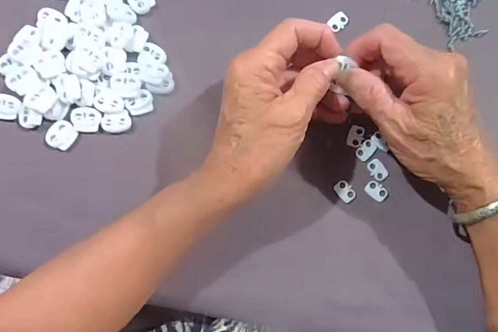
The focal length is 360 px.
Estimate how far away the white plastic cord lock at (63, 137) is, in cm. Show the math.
Edges: (69, 122), (51, 147)
Real size ≈ 2.4 cm
Apparent size = √((69 - 51)² + (147 - 122)²) = 31 px
Depth = focal length × real size / apparent size = 360 × 2.4 / 31 = 27.9 cm
